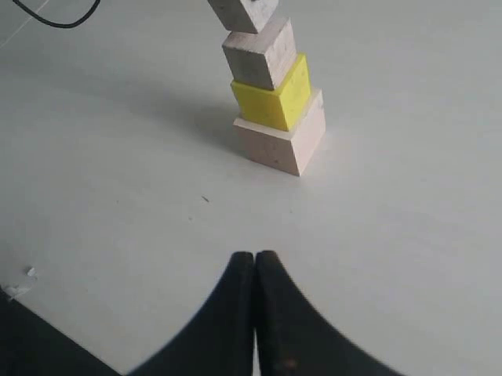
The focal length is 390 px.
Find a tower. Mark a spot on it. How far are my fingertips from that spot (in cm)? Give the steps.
Where the fingertips would meet: pixel (254, 280), depth ≈ 12.0 cm
Tower: pixel (276, 101), depth ≈ 39.3 cm
Forward = object depth − fingertip depth = 39.3 − 12.0 = 27.3 cm
Right of the fingertips ≈ 2.6 cm
Down from the fingertips ≈ -10.6 cm
Total distance = √(forward² + right² + down²) = √(27.3² + 2.6² + (-10.6)²) = 29.4 cm
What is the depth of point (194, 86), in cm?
62.6
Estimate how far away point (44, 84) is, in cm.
72.1
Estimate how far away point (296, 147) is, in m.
0.446
